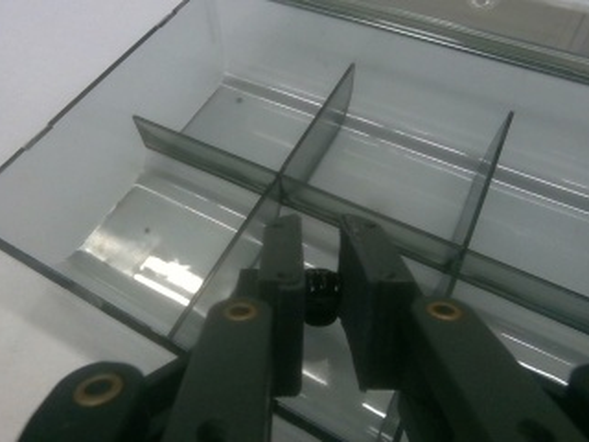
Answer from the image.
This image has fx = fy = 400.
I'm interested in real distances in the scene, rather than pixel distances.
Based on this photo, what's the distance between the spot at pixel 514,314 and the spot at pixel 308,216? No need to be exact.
The distance is about 7 centimetres.
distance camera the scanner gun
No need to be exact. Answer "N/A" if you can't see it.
N/A
